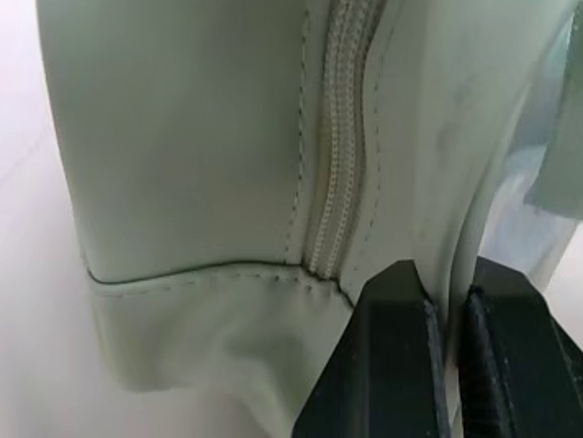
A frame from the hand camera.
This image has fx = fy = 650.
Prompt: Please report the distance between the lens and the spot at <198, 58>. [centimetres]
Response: 10.2 centimetres from the camera.

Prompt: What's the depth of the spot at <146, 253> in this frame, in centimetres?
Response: 12.7 centimetres, roughly.

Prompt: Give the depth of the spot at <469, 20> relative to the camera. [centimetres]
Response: The spot at <469, 20> sits about 7.3 centimetres away.

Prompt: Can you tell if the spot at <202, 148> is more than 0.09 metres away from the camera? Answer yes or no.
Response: yes

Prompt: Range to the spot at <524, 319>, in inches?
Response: 2.7 inches.

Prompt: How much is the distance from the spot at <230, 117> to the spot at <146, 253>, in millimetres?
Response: Estimated: 35 millimetres.

